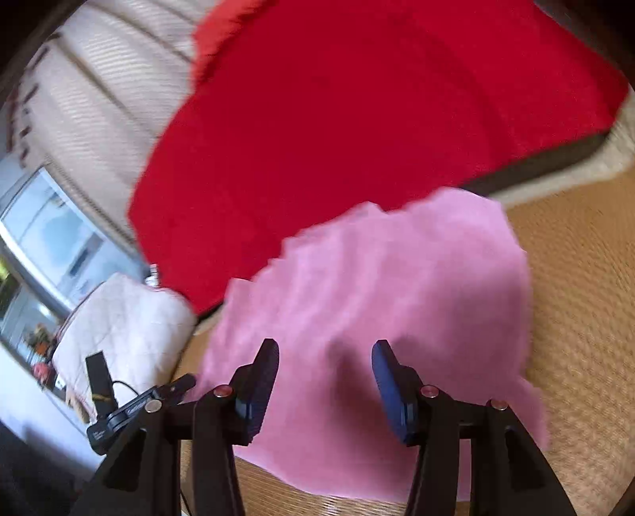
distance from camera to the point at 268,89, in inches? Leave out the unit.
13.2

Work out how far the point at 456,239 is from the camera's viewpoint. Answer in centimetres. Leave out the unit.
15.5

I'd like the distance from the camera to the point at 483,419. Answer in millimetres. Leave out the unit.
62

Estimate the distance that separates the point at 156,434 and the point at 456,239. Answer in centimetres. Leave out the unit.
19.6

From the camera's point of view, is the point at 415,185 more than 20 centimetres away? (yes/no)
Yes

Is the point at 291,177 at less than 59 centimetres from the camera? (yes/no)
Yes

